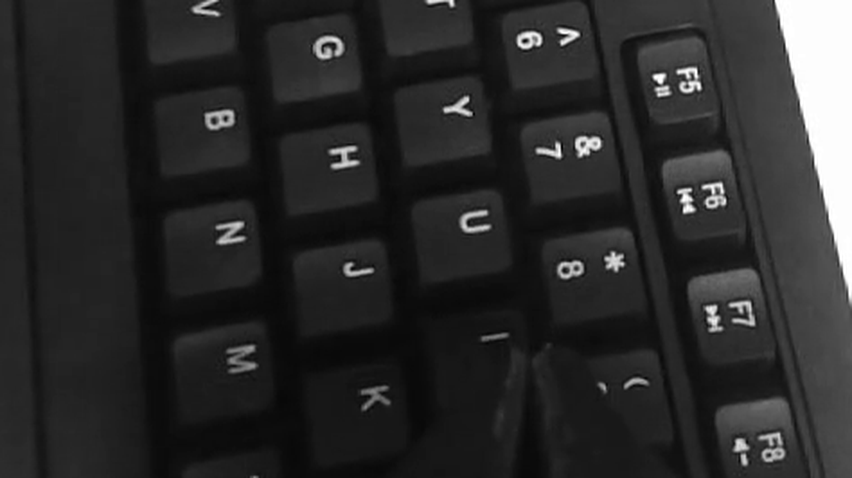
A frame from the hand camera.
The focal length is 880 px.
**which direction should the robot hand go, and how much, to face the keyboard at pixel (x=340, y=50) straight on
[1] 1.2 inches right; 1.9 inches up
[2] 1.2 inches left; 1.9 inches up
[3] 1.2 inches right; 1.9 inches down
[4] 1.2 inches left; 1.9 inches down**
2

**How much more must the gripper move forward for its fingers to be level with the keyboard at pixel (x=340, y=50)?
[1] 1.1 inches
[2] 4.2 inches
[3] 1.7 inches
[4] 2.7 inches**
3

